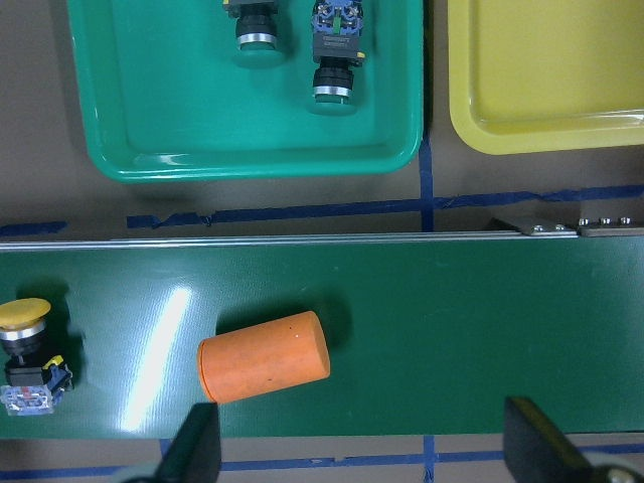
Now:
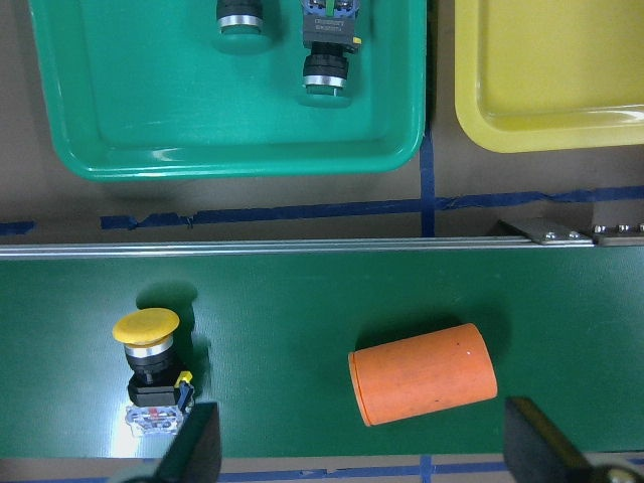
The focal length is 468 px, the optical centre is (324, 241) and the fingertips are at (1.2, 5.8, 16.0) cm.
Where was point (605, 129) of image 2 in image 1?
[591, 132]
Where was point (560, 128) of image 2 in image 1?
[548, 131]
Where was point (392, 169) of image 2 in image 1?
[394, 171]
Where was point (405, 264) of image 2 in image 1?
[402, 254]
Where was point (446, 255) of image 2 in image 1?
[439, 246]
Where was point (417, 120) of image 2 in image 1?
[415, 125]
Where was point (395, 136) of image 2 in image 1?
[396, 140]
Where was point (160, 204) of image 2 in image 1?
[182, 205]
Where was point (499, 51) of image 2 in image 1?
[490, 64]
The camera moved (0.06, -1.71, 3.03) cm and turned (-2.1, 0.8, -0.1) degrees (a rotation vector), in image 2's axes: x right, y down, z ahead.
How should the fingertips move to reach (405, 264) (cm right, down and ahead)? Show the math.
Same point in image 1: (402, 254)
Lens distortion: small
Without the rotation = (402, 254) rotated by (2.1, -0.8, 0.1) degrees = (395, 237)
Disparity in y = 237 - 264 = -27 px
Pixels from centre = 237 - 241 = -4 px
Depth = (focal length · move down - pixels from centre · move ahead) / disparity = (468 · (-1.71) - (-4) · 3.03) / (-27) = (-800.28 - (-12.12)) / (-27) = -788.16 / (-27) = 29.2 cm
Right of the camera = (x - centre x) · depth / focal length = (405 - 324) · 29.2 / 468 = 5.1 cm
Down from the camera = (y - centre y) · depth / focal length = (264 - 241) · 29.2 / 468 = 1.4 cm
From the fingertips = (right, down, depth) - fingertips = (5.1, 1.4, 29.2) - (1.2, 5.8, 16.0) = (3.9, -4.4, 13.2) cm
Between the fingers? no
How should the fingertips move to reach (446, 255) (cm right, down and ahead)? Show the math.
Same point in image 1: (439, 246)
Lens distortion: small
Without the rotation = (439, 246) rotated by (2.1, -0.8, 0.1) degrees = (432, 229)
Disparity in y = 229 - 255 = -26 px
Pixels from centre = 229 - 241 = -12 px
Depth = (focal length · move down - pixels from centre · move ahead) / disparity = (468 · (-1.71) - (-12) · 3.03) / (-26) = (-800.28 - (-36.36)) / (-26) = -763.92 / (-26) = 29.4 cm
Right of the camera = (x - centre x) · depth / focal length = (446 - 324) · 29.4 / 468 = 7.7 cm
Down from the camera = (y - centre y) · depth / focal length = (255 - 241) · 29.4 / 468 = 0.9 cm
From the fingertips = (right, down, depth) - fingertips = (7.7, 0.9, 29.4) - (1.2, 5.8, 16.0) = (6.5, -4.9, 13.4) cm
Between the fingers? no
